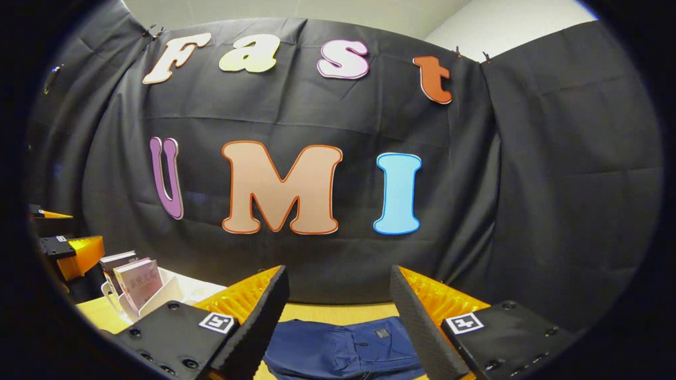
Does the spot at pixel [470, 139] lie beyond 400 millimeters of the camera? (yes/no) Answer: yes
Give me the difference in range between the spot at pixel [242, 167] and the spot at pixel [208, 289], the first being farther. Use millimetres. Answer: around 174 millimeters
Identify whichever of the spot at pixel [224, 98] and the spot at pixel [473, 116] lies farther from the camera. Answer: the spot at pixel [473, 116]
